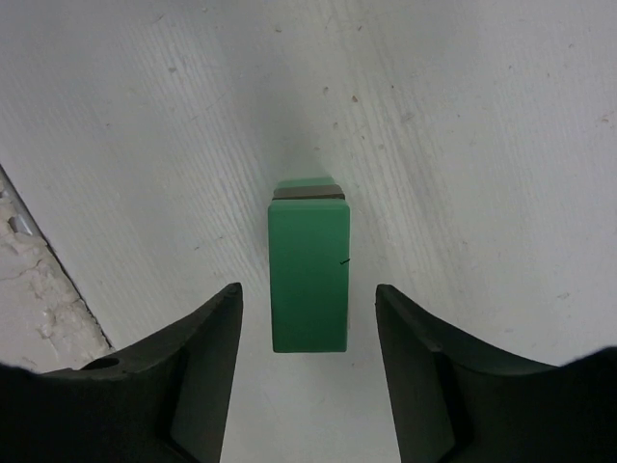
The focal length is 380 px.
**Question:** Estimate the distance that separates the green block at x=308, y=242 and pixel x=431, y=339.
[a] 0.014 m [b] 0.060 m [c] 0.007 m [d] 0.029 m
**Answer:** b

**Question:** Report the depth value at the green block at x=308, y=242.
[a] 0.279 m [b] 0.136 m
**Answer:** b

**Question:** Is pixel x=201, y=362 or pixel x=206, y=257 the nearer one?
[a] pixel x=201, y=362 [b] pixel x=206, y=257
**Answer:** a

**Question:** In terms of distance to the camera, which is greater: pixel x=539, y=188 or pixel x=431, y=339?
[a] pixel x=539, y=188 [b] pixel x=431, y=339
**Answer:** a

**Question:** Compute the depth of pixel x=190, y=167 in camera coordinates.
[a] 0.201 m [b] 0.139 m [c] 0.097 m
**Answer:** a

**Question:** Depth estimate for pixel x=380, y=84, please.
[a] 0.192 m [b] 0.136 m [c] 0.386 m [d] 0.272 m
**Answer:** a

**Question:** How far away does pixel x=220, y=42 sit from the point where this was shot?
[a] 0.379 m [b] 0.186 m
**Answer:** b

